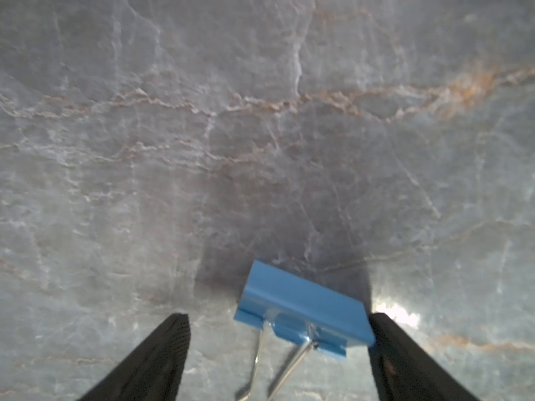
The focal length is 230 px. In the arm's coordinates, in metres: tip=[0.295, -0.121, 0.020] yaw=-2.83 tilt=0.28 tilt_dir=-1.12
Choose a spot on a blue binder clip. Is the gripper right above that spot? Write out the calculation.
Blue binder clip: at (309, 315)
Spot straight below the gripper: (273, 324)
Offset right in the picture ~ 0.014 m
Offset up in the picture ~ 0.011 m
Picture right, in the arm's axes = (cos(yaw), sin(yaw)) = (cos(-2.83), sin(-2.83)) = (-0.952, -0.307)
Picture up, in the arm's axes = (-sin(yaw), cos(yaw)) = (0.307, -0.952)
Move = offset right * picture right + offset up * picture up = 0.014 * (-0.952, -0.307) + 0.011 * (0.307, -0.952) = (-0.010, -0.015) m
Goal = tip + move = (0.295, -0.121) + (-0.010, -0.015) = (0.285, -0.136) m
Length of the move = sqrt((-0.010)**2 + (-0.015)**2) = 0.018 m
Lined up (within 0.02 m)? 0.018 < 0.02, so yes
